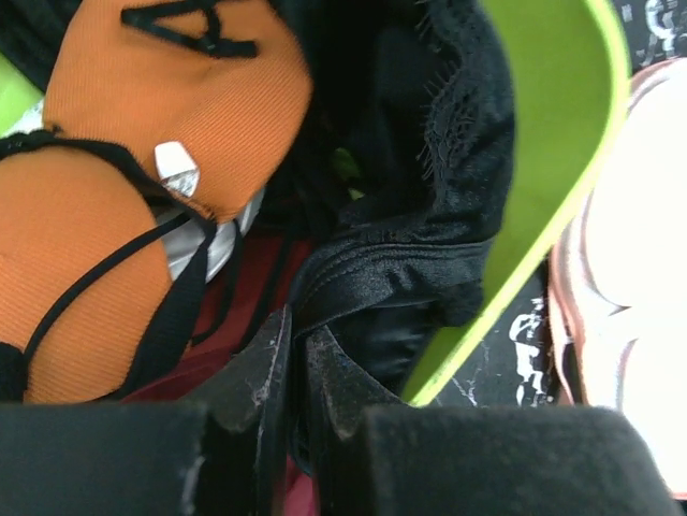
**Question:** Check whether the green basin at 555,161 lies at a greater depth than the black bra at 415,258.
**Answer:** yes

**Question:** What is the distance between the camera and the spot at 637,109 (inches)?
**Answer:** 11.6 inches

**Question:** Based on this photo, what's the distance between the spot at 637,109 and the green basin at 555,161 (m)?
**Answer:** 0.089 meters

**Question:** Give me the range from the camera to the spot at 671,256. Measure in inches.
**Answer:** 13.7 inches

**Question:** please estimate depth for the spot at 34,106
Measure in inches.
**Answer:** 8.6 inches

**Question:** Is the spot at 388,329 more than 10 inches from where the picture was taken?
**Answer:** no

